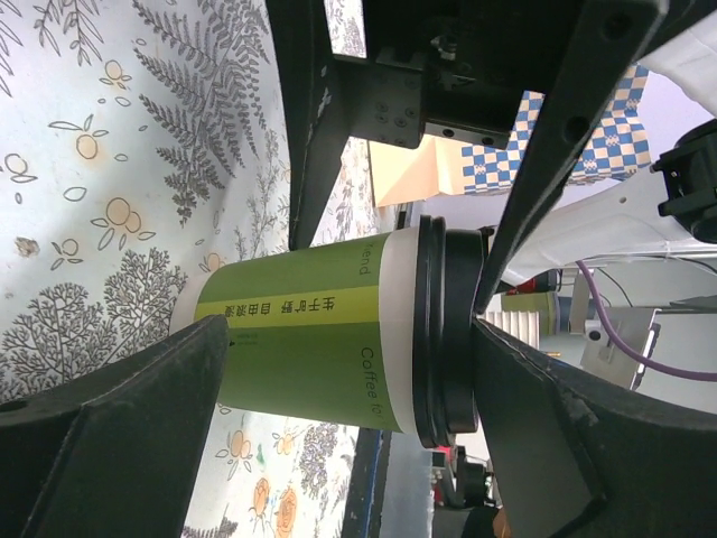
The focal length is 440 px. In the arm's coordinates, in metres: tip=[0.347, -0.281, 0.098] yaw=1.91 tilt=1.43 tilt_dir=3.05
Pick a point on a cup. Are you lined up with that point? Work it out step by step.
Cup: at (315, 337)
Going straight down, the gripper lands at: (338, 326)
Error right in the image: about 0.000 m
Error up in the image: about -0.003 m
Image right, in the arm's axes = (cos(yaw), sin(yaw)) = (cos(1.91), sin(1.91)) = (-0.333, 0.943)
Image up, in the arm's axes = (-sin(yaw), cos(yaw)) = (-0.943, -0.333)
Move = error right * image right + error up * image up = 0.000 * (-0.333, 0.943) + (-0.003) * (-0.943, -0.333) = (0.003, 0.001) m
Target = tip + move = (0.347, -0.281) + (0.003, 0.001) = (0.350, -0.280) m
Distance to move = sqrt(0.003^2 + 0.001^2) = 0.003 m
Lined up (within 0.02 m)? 0.003 < 0.02, so yes
